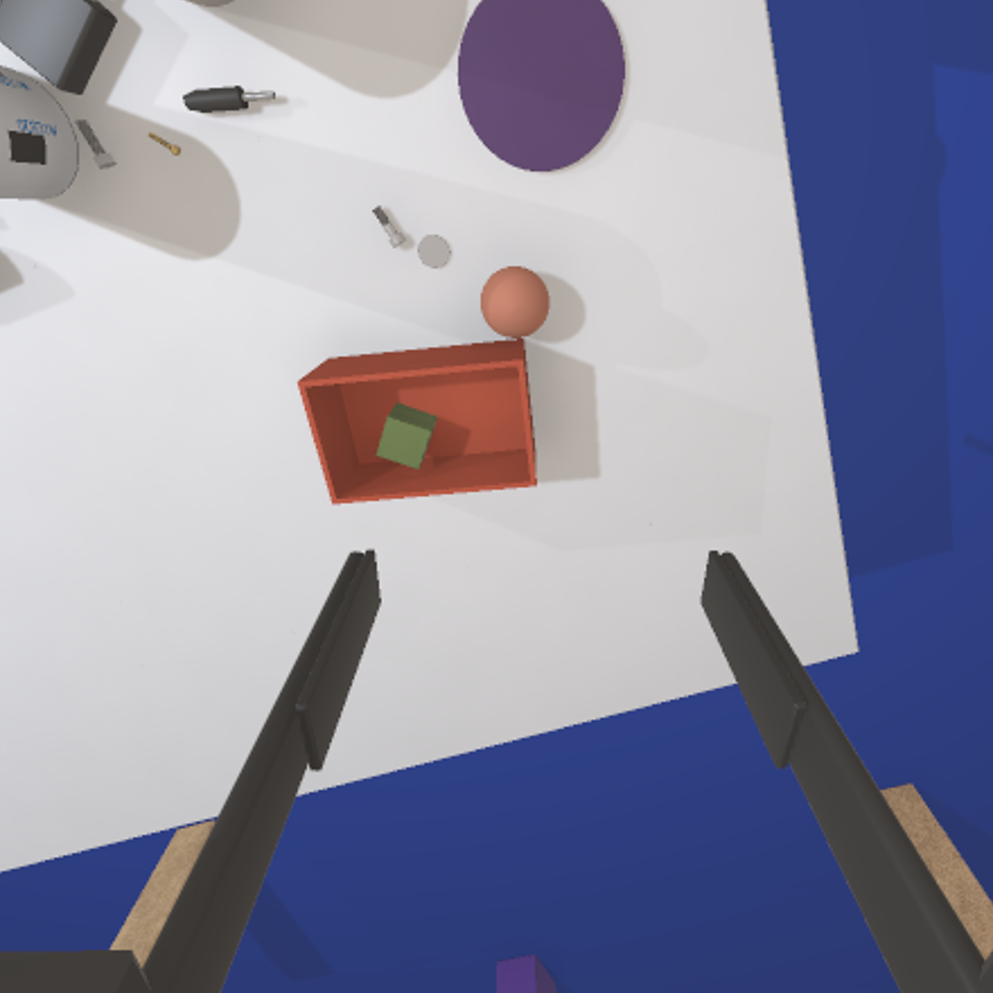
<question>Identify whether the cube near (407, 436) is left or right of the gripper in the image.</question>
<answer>left</answer>
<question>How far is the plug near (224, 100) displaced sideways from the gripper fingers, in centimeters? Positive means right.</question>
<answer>-17</answer>
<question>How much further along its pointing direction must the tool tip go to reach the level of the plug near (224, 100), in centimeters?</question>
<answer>28</answer>
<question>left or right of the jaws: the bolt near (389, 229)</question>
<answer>left</answer>
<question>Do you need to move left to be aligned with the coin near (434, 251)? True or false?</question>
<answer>true</answer>
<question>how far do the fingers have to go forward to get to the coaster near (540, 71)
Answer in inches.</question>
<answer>11</answer>
